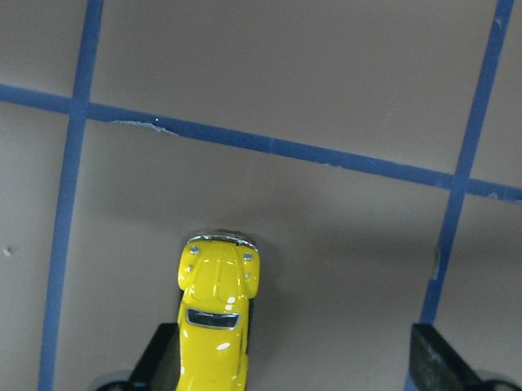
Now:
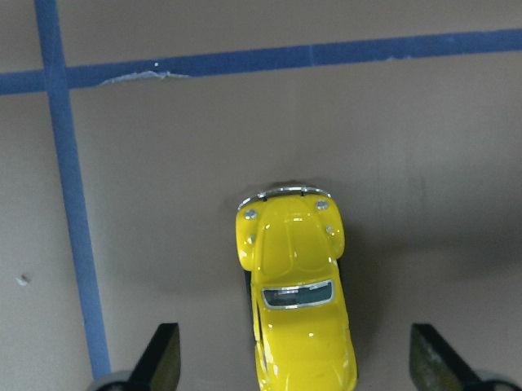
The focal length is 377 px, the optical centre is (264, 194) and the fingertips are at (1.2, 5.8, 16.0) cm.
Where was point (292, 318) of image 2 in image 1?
[203, 335]
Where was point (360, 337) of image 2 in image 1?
[255, 359]
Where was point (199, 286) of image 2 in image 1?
[143, 291]
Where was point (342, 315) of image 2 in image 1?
[241, 341]
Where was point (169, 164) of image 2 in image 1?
[145, 194]
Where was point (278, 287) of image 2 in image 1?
[199, 309]
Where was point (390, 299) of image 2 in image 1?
[284, 335]
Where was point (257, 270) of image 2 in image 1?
[188, 292]
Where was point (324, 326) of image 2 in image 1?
[225, 346]
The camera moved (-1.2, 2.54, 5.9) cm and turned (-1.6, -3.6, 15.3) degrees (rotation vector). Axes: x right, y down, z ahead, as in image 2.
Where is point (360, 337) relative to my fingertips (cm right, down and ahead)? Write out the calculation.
Match in image 1: (255, 359)
Lens distortion: small
Corrected for the turn = (255, 359) rotated by (1.6, 3.6, -15.3) degrees = (321, 341)
Disparity in x = 321 - 360 = -39 px
Pixels from centre = 321 - 264 = 57 px
Depth = (focal length * move right - pixels from centre * move ahead) / disparity = (377 * (-1.2) - 57 * 5.9) / (-39) = (-452.4 - 336.3) / (-39) = -788.7 / (-39) = 20.2 cm
Right of the camera = (x - centre x) * depth / focal length = (360 - 264) * 20.2 / 377 = 5.1 cm
Down from the camera = (y - centre y) * depth / focal length = (337 - 194) * 20.2 / 377 = 7.7 cm
From the fingertips = (right, down, depth) - fingertips = (5.1, 7.7, 20.2) - (1.2, 5.8, 16.0) = (3.9, 1.9, 4.2) cm
Would closing now pinch that exact spot? no
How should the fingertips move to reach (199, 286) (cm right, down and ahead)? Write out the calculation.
Match in image 1: (143, 291)
Lens distortion: small
Corrected for the turn = (143, 291) rotated by (1.6, 3.6, -15.3) degrees = (197, 303)
Disparity in y = 303 - 286 = 17 px
Pixels from centre = 303 - 194 = 109 px
Depth = (focal length * move down - pixels from centre * move ahead) / disparity = (377 * 2.54 - 109 * 5.9) / 17 = (957.58 - 643.1) / 17 = 314.48 / 17 = 18.5 cm
Right of the camera = (x - centre x) * depth / focal length = (199 - 264) * 18.5 / 377 = -3.2 cm
Down from the camera = (y - centre y) * depth / focal length = (286 - 194) * 18.5 / 377 = 4.5 cm
From the fingertips = (right, down, depth) - fingertips = (-3.2, 4.5, 18.5) - (1.2, 5.8, 16.0) = (-4.4, -1.3, 2.5) cm
Would closing now pinch that exact spot? no
